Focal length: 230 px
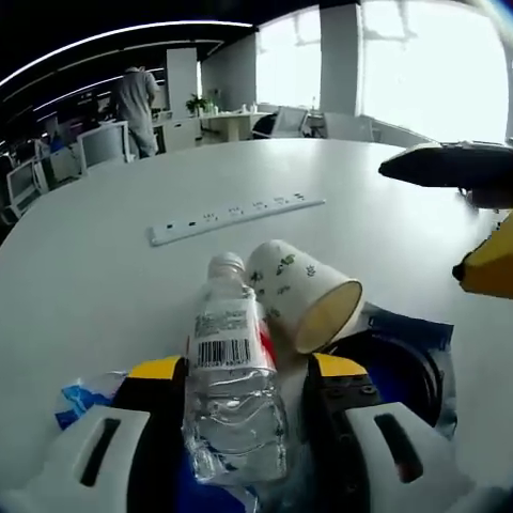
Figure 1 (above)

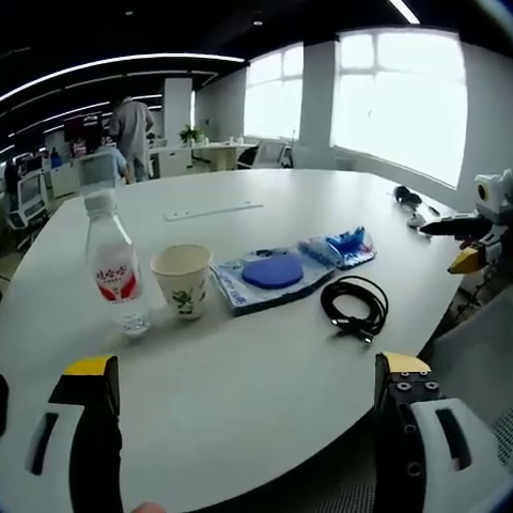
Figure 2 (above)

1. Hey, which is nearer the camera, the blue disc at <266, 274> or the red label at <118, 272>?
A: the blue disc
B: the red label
B
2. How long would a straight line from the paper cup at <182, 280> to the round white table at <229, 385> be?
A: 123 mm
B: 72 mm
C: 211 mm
A
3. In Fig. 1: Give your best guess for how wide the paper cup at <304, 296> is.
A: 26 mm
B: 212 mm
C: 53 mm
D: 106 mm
C
